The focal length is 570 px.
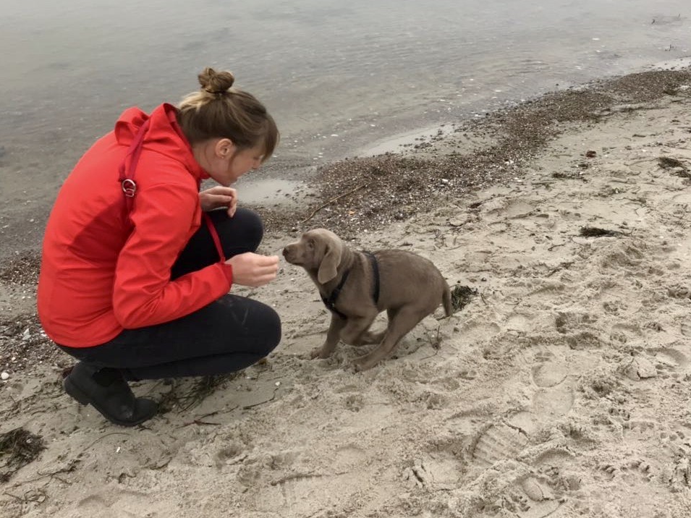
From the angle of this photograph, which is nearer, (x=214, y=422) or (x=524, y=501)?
(x=524, y=501)

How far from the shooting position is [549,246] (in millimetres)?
4710

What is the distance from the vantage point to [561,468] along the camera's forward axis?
2.76 m

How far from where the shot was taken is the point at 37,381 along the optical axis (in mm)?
3773

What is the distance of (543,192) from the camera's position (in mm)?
5608

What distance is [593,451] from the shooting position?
2.83 metres

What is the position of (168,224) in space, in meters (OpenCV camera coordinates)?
(-0.82, -0.16, 2.65)

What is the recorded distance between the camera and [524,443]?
2.94 metres

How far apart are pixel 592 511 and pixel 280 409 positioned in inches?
68.2

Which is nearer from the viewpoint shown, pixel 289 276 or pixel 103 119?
pixel 289 276

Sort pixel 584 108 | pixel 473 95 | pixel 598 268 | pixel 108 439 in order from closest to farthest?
pixel 108 439 → pixel 598 268 → pixel 584 108 → pixel 473 95

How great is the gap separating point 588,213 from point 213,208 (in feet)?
11.0

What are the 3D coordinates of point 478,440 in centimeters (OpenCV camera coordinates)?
(70, 96, 300)

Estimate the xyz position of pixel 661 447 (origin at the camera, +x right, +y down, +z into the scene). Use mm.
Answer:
(1546, 922, 2790)

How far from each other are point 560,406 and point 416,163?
4032 mm

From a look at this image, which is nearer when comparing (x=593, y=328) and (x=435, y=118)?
(x=593, y=328)

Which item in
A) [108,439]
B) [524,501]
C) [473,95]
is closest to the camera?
[524,501]

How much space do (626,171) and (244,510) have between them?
16.4 ft

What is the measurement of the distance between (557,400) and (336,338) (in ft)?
4.79

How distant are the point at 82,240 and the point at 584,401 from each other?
9.04 ft

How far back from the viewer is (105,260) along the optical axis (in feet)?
9.34

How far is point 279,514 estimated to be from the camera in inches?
107

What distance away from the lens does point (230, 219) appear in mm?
3735
